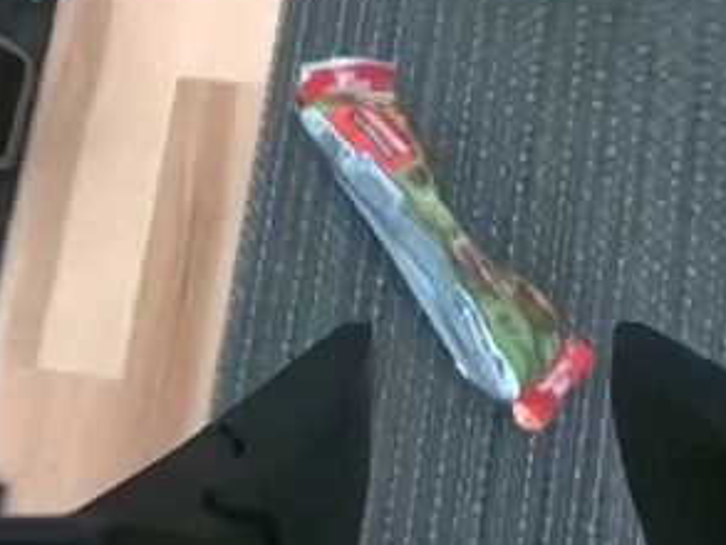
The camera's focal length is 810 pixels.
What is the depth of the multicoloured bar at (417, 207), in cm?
26.1
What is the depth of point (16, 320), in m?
0.29
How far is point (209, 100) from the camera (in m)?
0.30
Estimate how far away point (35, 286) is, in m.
0.29
